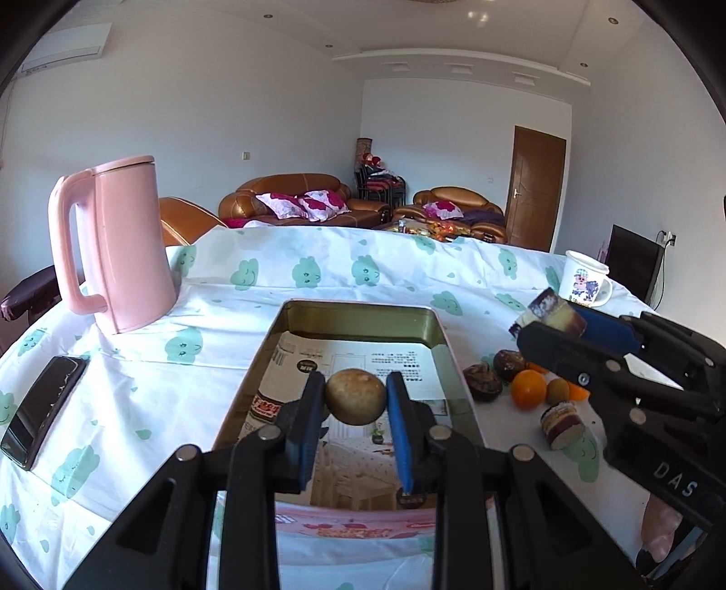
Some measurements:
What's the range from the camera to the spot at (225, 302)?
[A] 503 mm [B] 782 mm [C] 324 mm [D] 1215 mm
[C] 324 mm
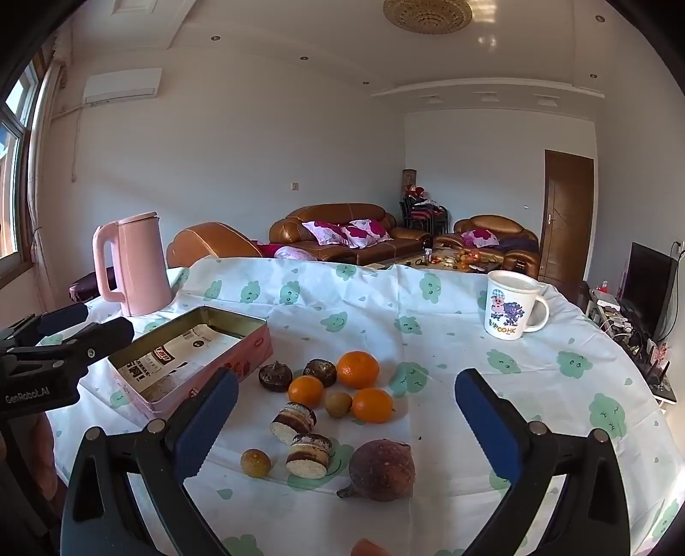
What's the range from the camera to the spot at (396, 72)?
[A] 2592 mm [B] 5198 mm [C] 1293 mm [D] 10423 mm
[A] 2592 mm
